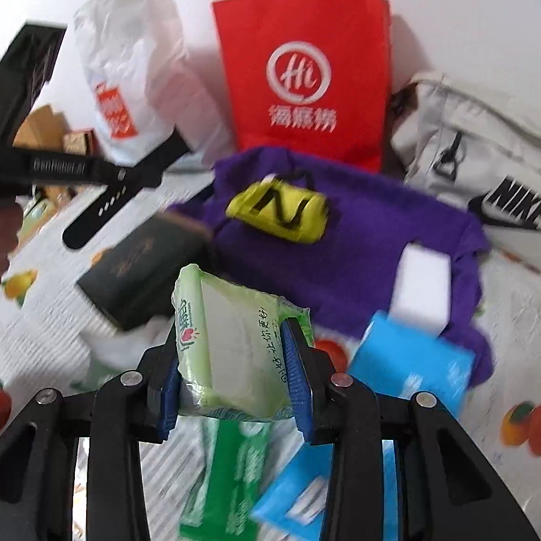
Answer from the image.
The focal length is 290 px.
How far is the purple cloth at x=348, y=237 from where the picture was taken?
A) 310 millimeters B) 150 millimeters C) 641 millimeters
A)

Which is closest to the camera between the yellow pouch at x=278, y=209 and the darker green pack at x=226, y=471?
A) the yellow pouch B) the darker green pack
B)

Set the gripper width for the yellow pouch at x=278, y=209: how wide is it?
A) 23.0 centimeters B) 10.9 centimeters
B)

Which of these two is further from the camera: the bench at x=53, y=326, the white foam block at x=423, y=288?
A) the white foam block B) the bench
B)

